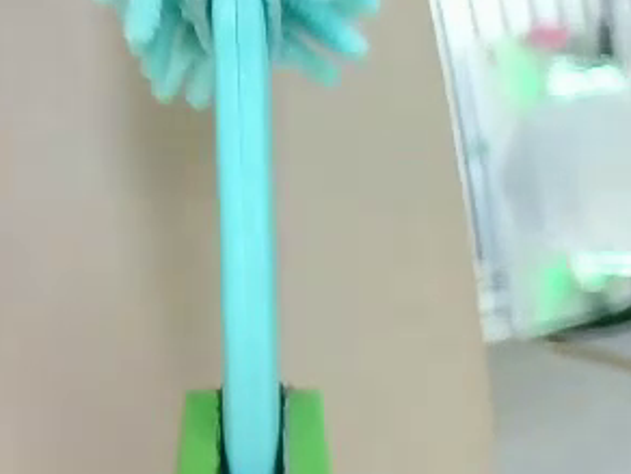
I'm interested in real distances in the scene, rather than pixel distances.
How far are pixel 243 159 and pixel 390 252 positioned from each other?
0.34m

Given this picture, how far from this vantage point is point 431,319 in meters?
0.47

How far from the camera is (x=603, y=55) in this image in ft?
2.09

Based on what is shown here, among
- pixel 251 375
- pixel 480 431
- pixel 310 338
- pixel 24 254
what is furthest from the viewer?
pixel 480 431

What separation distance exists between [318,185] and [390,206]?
4.6 centimetres

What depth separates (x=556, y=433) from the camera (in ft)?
4.85

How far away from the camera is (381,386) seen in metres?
0.47

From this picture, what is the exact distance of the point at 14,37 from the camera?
40.2 cm

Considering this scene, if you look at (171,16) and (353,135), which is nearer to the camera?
(171,16)

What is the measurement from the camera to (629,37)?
661mm

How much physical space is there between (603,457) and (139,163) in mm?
1388

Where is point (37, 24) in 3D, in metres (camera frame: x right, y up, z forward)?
(-0.153, 0.118, 0.406)

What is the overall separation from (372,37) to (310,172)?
9.0 centimetres

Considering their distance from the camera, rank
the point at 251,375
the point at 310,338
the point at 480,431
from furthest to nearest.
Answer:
the point at 480,431 > the point at 310,338 > the point at 251,375

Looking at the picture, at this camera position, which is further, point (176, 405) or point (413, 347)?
point (413, 347)

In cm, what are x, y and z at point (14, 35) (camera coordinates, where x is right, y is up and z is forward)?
(-16.6, 11.2, 40.2)

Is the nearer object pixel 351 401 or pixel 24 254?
pixel 24 254

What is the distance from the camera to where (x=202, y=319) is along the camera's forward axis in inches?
17.17

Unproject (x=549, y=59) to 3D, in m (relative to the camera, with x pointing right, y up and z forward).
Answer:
(0.202, 0.149, 0.639)

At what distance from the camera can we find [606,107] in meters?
0.55

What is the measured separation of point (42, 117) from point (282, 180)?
140 mm

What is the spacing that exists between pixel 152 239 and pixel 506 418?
1165 millimetres

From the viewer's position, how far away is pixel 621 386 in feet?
5.00
